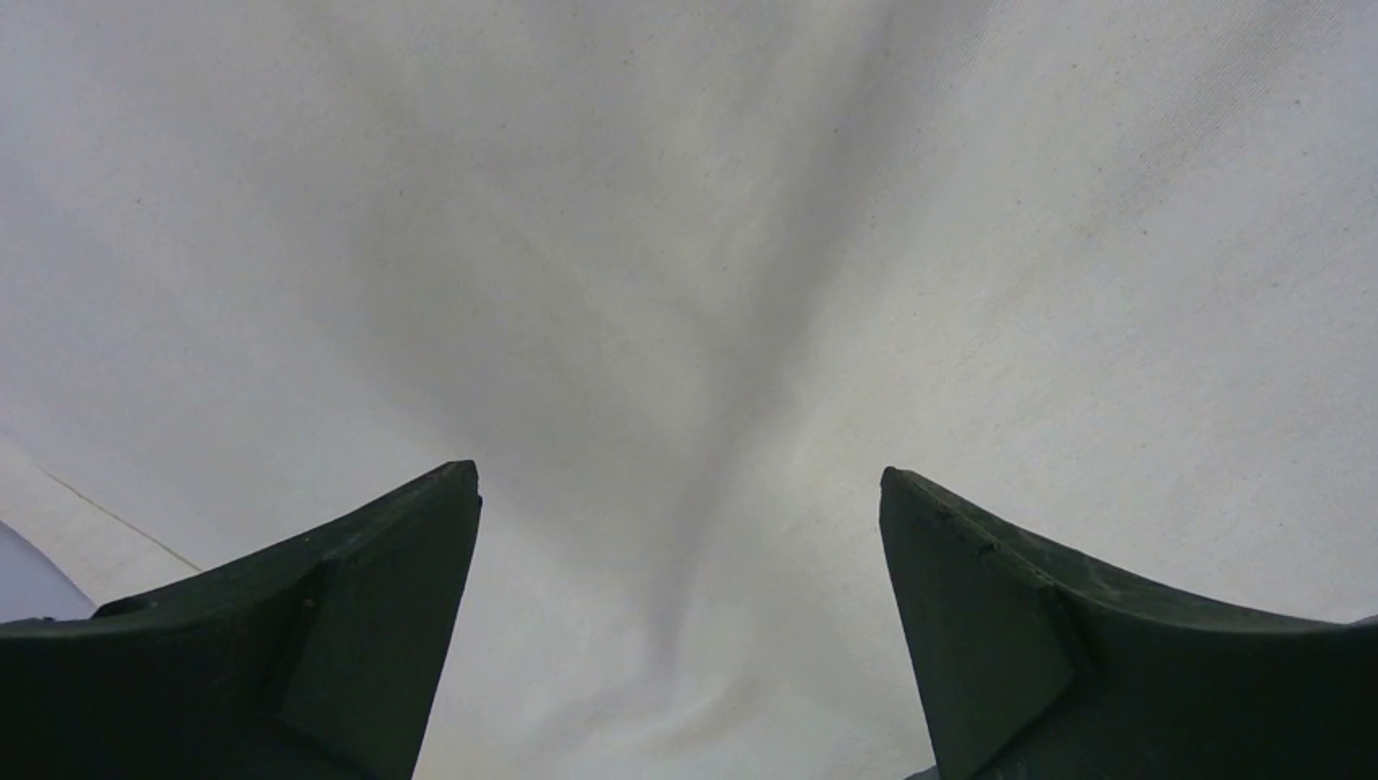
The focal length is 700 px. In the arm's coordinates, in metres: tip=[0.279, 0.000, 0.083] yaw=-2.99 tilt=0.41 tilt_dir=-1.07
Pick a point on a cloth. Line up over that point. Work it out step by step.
Cloth: pixel (681, 255)
Where the gripper would land: (714, 346)
Error right in the picture ≈ -0.010 m
Error up in the picture ≈ 0.028 m
Picture right, in the arm's axes = (cos(yaw), sin(yaw)) = (cos(-2.99), sin(-2.99)) = (-0.989, -0.151)
Picture up, in the arm's axes = (-sin(yaw), cos(yaw)) = (0.151, -0.989)
Move = error right · picture right + error up · picture up = -0.010 · (-0.989, -0.151) + 0.028 · (0.151, -0.989) = (0.014, -0.026) m
New position = tip + move = (0.279, 0.000) + (0.014, -0.026) = (0.293, -0.026) m
Length of the move = √(0.014² + (-0.026)²) = 0.030 m
Lined up already (within 0.02 m)? 0.030 ≥ 0.02, so no
